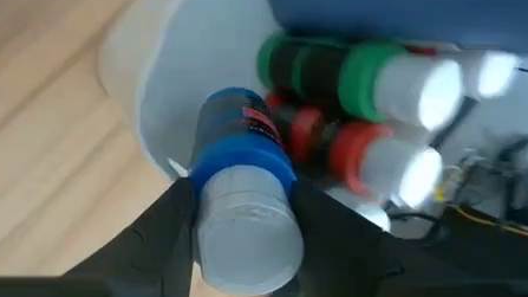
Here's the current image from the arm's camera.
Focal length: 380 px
How broad is the white cap located at (248, 238) in inches?

0.9 in.

Please tell me the depth of the white cap located at (248, 238) as seen from the camera. (in inches)

3.3 in.

